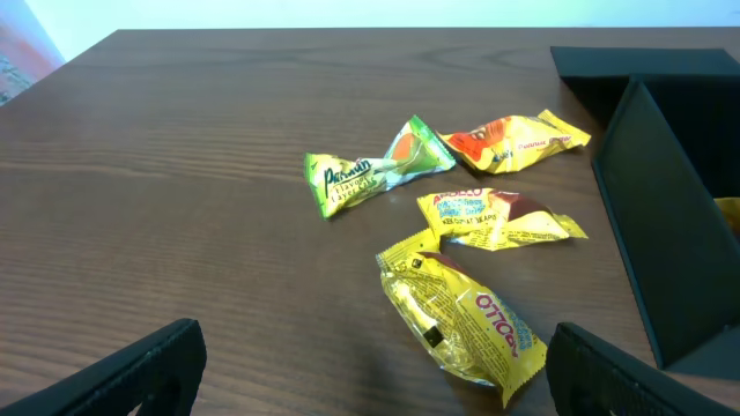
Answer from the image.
Q1. If you listed the objects in the order a Hebrew reader scans a line, which comes last, the yellow Apollo cake packet at [481, 342] or the green packet at [345, 180]?
1: the green packet 2: the yellow Apollo cake packet
A1. 1

Q2. Suppose the picture is drawn on a screen starting at its top row. Which shows up first, the green packet at [345, 180] or the yellow Apollo cake packet at [481, 342]?
1: the yellow Apollo cake packet 2: the green packet
A2. 2

Q3. From the camera's view, if the gripper moved a little rightward, would the space between it and the yellow Apollo cake packet at [481, 342] get larger or smaller?
1: larger 2: smaller
A3. 2

Q4. Suppose a leash fixed at the camera lets a toy go as far as the green packet at [345, 180] at most. Could the toy get to the yellow Apollo cake packet at [481, 342]?
1: no 2: yes
A4. 2

Q5. With focus locked on the yellow Apollo cake packet at [481, 342], does the green packet at [345, 180] sit behind the focus or in front of the focus?
1: in front of the focus 2: behind the focus
A5. 2

